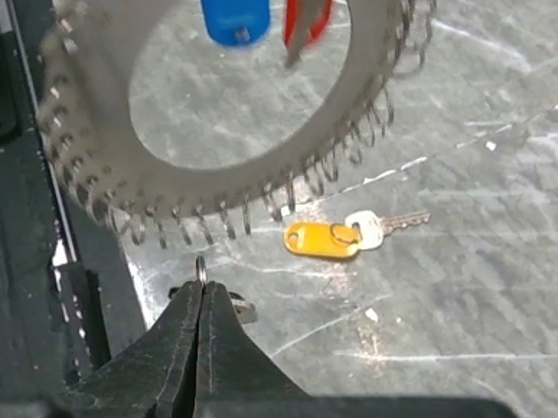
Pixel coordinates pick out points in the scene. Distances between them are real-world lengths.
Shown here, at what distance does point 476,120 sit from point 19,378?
1.138 ft

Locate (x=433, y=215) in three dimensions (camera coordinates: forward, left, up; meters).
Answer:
(0.373, -0.097, -0.004)

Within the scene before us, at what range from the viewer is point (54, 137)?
6.88 inches

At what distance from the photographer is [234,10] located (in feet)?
0.591

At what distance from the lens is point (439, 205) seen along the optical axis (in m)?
0.376

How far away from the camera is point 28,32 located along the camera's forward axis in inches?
19.00

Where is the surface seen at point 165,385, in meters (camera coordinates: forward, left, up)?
(0.079, 0.016, -0.025)

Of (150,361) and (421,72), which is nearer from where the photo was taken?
(150,361)

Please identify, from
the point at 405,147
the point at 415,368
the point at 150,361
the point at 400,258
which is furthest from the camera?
the point at 405,147

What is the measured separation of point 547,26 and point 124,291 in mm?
356

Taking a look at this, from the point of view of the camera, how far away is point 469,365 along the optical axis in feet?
1.081

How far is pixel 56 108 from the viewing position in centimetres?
16.8

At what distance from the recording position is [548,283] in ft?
1.140

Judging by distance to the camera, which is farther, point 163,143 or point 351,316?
point 163,143

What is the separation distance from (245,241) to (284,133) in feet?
0.286

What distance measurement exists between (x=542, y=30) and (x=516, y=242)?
172 mm

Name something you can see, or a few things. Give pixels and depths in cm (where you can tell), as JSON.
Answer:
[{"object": "yellow-orange key", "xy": [325, 237], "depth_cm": 36.5}, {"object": "red tag", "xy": [317, 28]}, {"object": "blue tag", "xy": [234, 5], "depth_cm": 17.8}]

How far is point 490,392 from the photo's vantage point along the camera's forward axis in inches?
12.69
